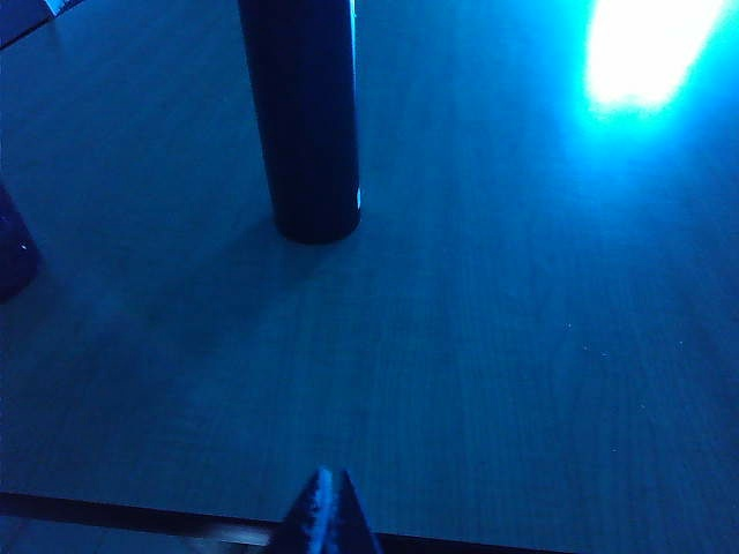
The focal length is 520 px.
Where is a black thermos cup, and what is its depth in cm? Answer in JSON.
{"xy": [298, 40], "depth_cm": 27.5}
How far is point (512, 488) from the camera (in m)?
0.25
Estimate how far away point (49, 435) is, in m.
0.27
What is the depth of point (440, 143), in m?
0.47
